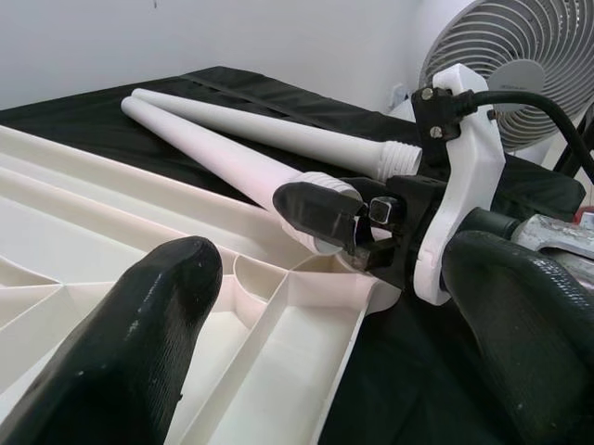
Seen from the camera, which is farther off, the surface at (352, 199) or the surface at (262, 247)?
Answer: The surface at (262, 247).
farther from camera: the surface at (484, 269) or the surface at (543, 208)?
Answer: The surface at (543, 208).
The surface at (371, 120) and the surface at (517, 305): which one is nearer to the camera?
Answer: The surface at (517, 305).
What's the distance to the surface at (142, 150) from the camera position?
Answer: 37.9 cm.
